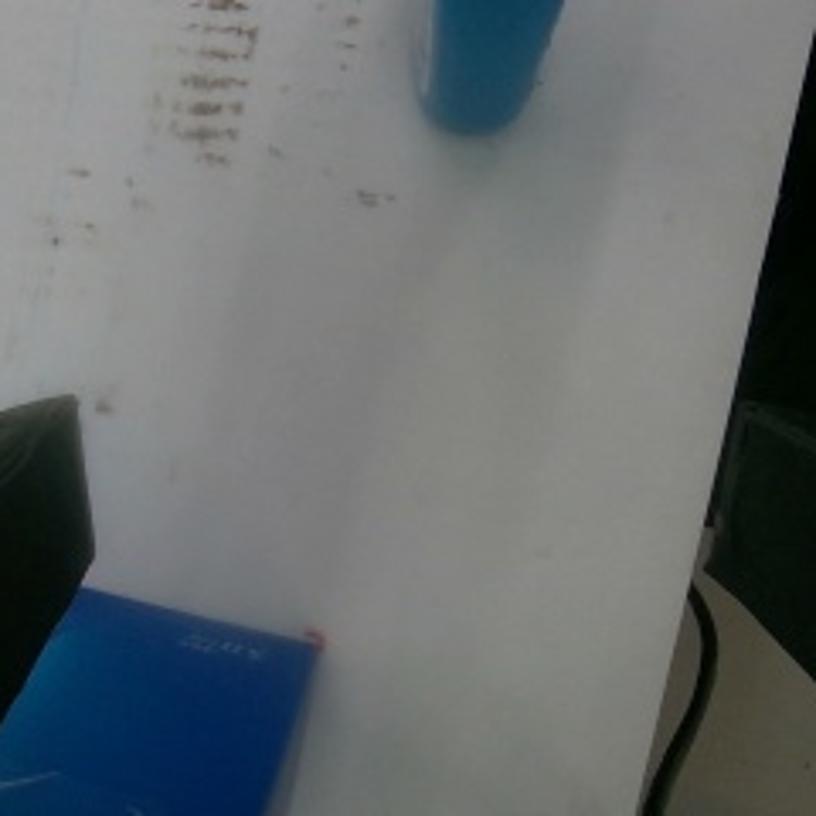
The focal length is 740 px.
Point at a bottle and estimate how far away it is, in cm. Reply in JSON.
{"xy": [481, 59], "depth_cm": 24.2}
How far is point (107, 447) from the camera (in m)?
0.322
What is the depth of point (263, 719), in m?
0.245
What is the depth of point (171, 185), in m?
0.318
